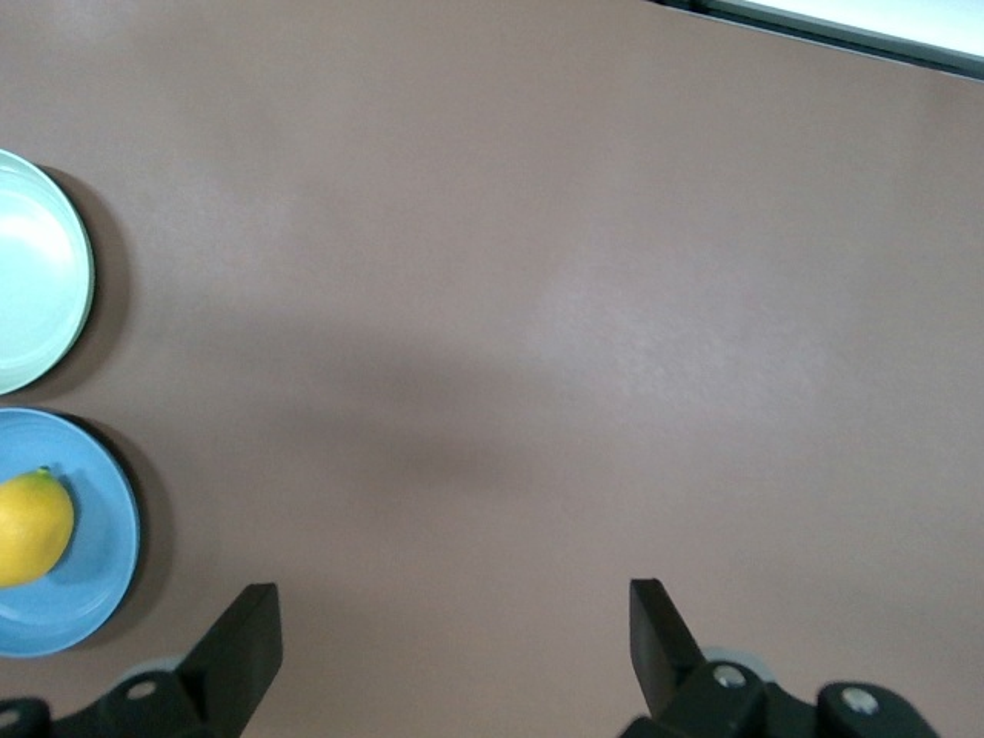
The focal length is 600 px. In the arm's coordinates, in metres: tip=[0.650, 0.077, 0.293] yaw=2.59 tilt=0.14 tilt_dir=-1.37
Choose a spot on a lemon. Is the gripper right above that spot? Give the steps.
Lemon: at (36, 503)
Going straight down, the gripper lands at: (514, 442)
Offset right in the picture ≈ -0.354 m
Offset up in the picture ≈ -0.038 m
Picture right, in the arm's axes = (cos(yaw), sin(yaw)) = (cos(2.59), sin(2.59)) = (-0.852, 0.524)
Picture up, in the arm's axes = (-sin(yaw), cos(yaw)) = (-0.524, -0.852)
Move = offset right × picture right + offset up × picture up = -0.354 × (-0.852, 0.524) + (-0.038) × (-0.524, -0.852) = (0.322, -0.153) m
New position = tip + move = (0.650, 0.077) + (0.322, -0.153) = (0.972, -0.076) m
Length of the move = √(0.322² + (-0.153)²) = 0.357 m
Lined up (within 0.02 m)? 0.357 ≥ 0.02, so no
